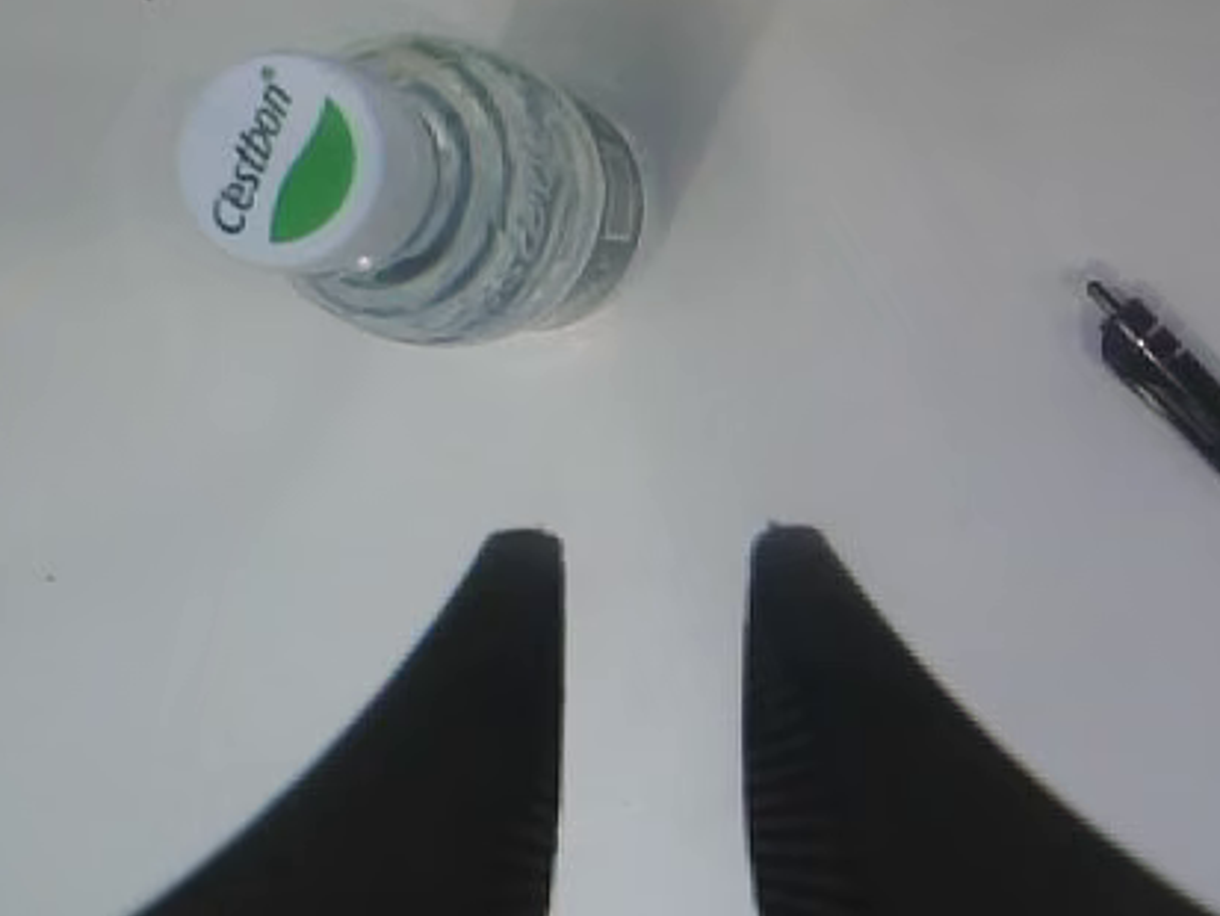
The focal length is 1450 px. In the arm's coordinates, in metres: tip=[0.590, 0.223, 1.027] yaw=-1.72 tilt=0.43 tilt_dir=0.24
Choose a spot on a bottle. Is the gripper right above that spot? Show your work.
Bottle: pixel (435, 196)
Going straight down, the gripper lands at: (810, 408)
Error right in the image ≈ -0.049 m
Error up in the image ≈ 0.043 m
Image right, in the arm's axes = (cos(yaw), sin(yaw)) = (cos(-1.72), sin(-1.72)) = (-0.149, -0.989)
Image up, in the arm's axes = (-sin(yaw), cos(yaw)) = (0.989, -0.149)
Move = error right × image right + error up × image up = -0.049 × (-0.149, -0.989) + 0.043 × (0.989, -0.149) = (0.050, 0.042) m
Target = tip + move = (0.590, 0.223) + (0.050, 0.042) = (0.640, 0.265) m
Distance to move = √(0.050² + 0.042²) = 0.065 m
Lined up (within 0.02 m)? 0.065 ≥ 0.02, so no
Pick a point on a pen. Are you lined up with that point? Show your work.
Pen: pixel (1144, 353)
Going straight down, the gripper lands at: (810, 408)
Error right in the image ≈ 0.080 m
Error up in the image ≈ 0.016 m
Image right, in the arm's axes = (cos(yaw), sin(yaw)) = (cos(-1.72), sin(-1.72)) = (-0.149, -0.989)
Image up, in the arm's axes = (-sin(yaw), cos(yaw)) = (0.989, -0.149)
Move = error right × image right + error up × image up = 0.080 × (-0.149, -0.989) + 0.016 × (0.989, -0.149) = (0.004, -0.082) m
Target = tip + move = (0.590, 0.223) + (0.004, -0.082) = (0.594, 0.141) m
Distance to move = √(0.004² + (-0.082)²) = 0.082 m
Lined up (within 0.02 m)? 0.082 ≥ 0.02, so no
